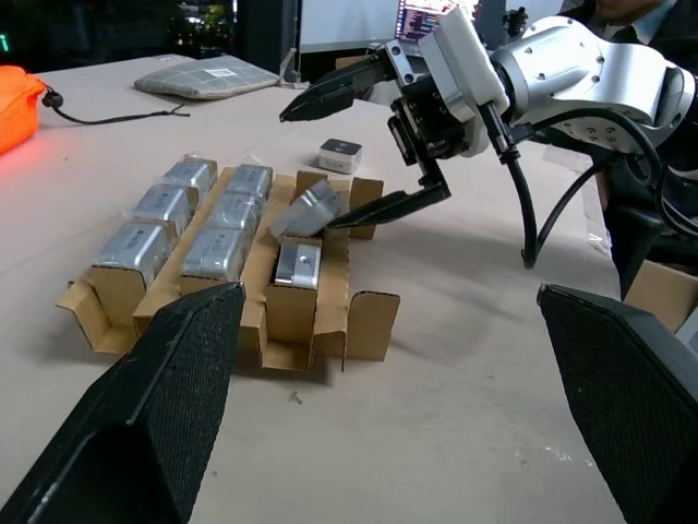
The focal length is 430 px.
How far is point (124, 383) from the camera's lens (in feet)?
0.201

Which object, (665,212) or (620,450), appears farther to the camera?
(665,212)

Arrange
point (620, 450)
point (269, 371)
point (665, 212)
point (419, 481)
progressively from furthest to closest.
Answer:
1. point (665, 212)
2. point (269, 371)
3. point (419, 481)
4. point (620, 450)

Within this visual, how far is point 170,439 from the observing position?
0.064m

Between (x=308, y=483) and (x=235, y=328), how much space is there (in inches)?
4.72

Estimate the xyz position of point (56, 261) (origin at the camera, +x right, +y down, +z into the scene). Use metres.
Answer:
(-0.195, -0.004, 0.285)

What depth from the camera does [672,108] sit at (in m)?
0.268

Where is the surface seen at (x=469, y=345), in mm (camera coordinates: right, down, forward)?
(76, 50, 270)

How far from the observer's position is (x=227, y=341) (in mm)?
91

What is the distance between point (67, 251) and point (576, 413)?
32.2 centimetres

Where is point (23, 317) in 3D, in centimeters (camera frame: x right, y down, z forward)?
(-18.3, 2.8, 24.0)

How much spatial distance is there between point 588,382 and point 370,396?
15.7cm

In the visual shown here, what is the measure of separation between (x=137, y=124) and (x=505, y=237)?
0.434 meters

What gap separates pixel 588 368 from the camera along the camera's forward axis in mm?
81

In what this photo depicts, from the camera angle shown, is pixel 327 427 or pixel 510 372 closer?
pixel 327 427

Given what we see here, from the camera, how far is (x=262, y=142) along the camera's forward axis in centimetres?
51.2

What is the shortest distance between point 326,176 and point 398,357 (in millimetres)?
156

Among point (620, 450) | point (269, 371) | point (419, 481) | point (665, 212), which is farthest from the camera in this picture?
point (665, 212)

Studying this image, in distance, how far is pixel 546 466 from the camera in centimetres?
20.7

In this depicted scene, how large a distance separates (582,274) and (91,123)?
53.5 centimetres

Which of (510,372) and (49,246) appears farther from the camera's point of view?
(49,246)

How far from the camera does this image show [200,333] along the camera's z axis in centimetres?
7.6

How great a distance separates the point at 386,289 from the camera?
1.003 feet
